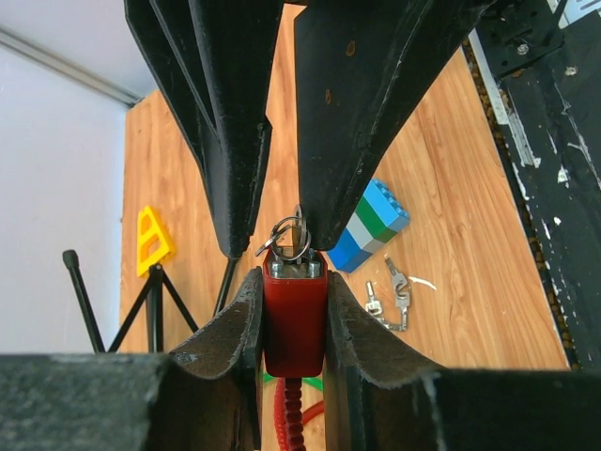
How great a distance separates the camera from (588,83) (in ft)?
1.260

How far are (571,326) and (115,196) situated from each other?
32.83 inches

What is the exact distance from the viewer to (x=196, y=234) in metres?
0.690

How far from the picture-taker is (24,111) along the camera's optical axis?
771mm

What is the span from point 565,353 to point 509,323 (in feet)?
0.165

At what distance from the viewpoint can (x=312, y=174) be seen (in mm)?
124

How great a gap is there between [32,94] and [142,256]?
15.53 inches

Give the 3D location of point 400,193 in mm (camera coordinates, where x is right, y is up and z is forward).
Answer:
(118, 38, 479)

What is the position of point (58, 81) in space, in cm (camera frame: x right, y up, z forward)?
(-50.5, 30.1, 84.5)

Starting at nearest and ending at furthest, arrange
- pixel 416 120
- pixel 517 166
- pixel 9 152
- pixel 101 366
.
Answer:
pixel 101 366, pixel 517 166, pixel 416 120, pixel 9 152

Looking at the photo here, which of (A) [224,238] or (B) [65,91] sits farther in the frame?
(B) [65,91]

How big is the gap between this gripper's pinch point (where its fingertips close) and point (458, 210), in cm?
33.3

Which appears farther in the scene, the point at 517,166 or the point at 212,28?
the point at 517,166

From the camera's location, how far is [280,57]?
2.166 feet

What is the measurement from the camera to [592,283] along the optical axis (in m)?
0.349

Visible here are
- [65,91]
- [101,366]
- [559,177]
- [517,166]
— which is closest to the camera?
[101,366]

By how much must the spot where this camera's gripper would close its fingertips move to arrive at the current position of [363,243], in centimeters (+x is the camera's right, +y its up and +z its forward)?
(7.2, -0.2, 31.0)

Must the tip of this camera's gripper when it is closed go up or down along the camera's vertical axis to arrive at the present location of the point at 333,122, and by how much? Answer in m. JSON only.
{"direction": "up", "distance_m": 0.047}

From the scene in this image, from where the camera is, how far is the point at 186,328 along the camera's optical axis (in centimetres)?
65.1

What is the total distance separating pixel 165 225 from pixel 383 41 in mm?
712

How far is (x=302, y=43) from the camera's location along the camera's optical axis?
0.398 ft

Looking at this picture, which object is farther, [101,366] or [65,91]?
[65,91]

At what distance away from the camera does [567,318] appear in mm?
354

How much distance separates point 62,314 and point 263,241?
0.409 metres

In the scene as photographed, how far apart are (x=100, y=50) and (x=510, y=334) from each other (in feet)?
2.933

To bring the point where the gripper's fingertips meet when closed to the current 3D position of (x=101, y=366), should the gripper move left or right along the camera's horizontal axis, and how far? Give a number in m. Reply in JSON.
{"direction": "left", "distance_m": 0.016}

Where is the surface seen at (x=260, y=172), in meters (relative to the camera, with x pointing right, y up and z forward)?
(-0.010, 0.013, 0.101)
